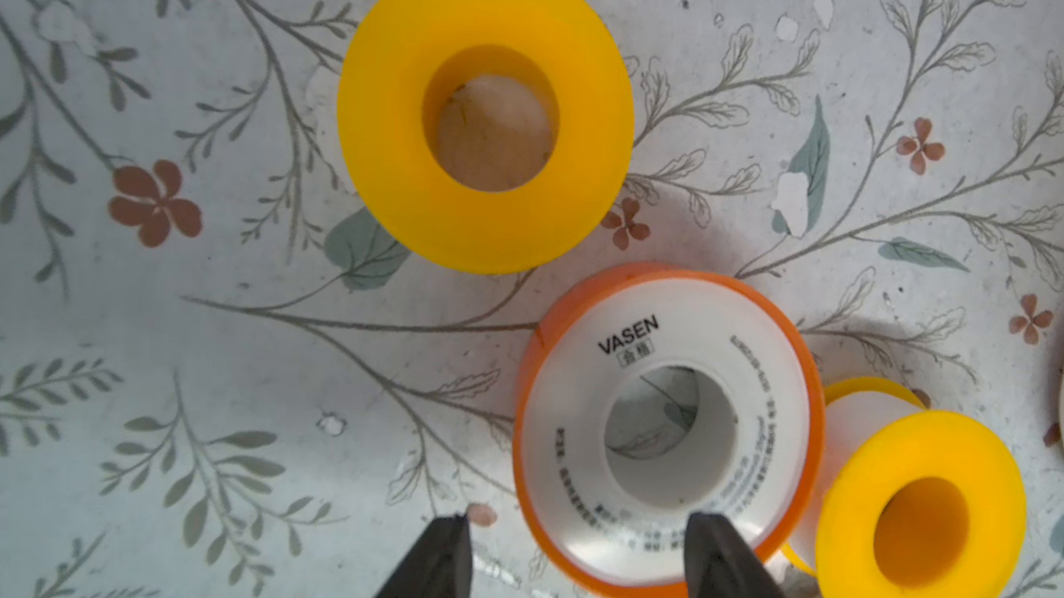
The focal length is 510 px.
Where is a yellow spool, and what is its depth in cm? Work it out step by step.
Position in the image: (477, 17)
Edge pixels: (338, 115), (634, 115)
Size in the image = 634 - 338 = 296 px
True size ≈ 5.7 cm
Depth = focal length · true size / size in the image = 510 · 5.7 / 296 = 9.8 cm
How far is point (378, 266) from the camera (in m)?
0.121
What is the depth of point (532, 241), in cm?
10.3
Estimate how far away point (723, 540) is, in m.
0.084
